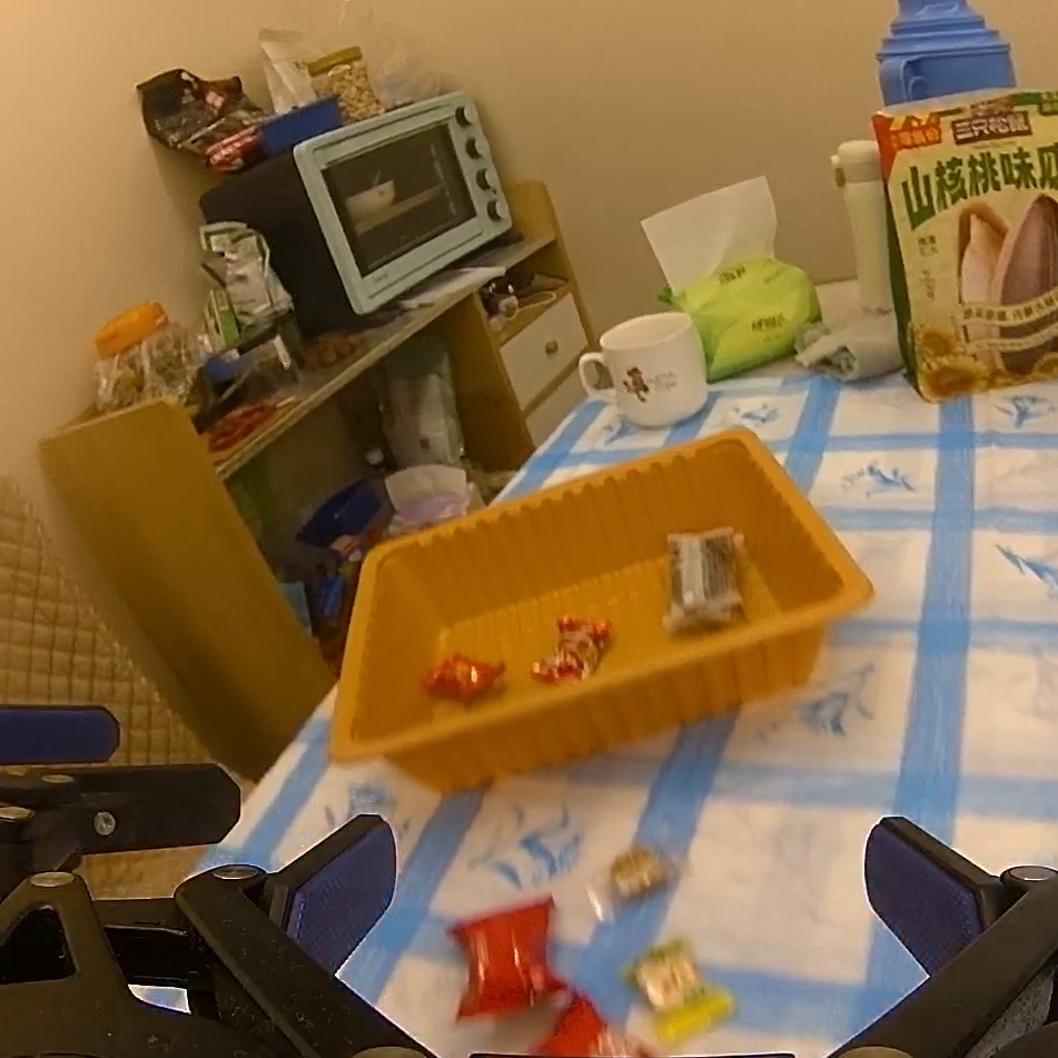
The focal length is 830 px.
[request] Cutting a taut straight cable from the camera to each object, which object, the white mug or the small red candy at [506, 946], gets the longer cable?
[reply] the white mug
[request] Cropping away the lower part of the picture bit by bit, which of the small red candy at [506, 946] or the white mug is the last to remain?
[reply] the white mug
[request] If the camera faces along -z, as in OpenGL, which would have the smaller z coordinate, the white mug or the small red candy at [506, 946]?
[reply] the white mug
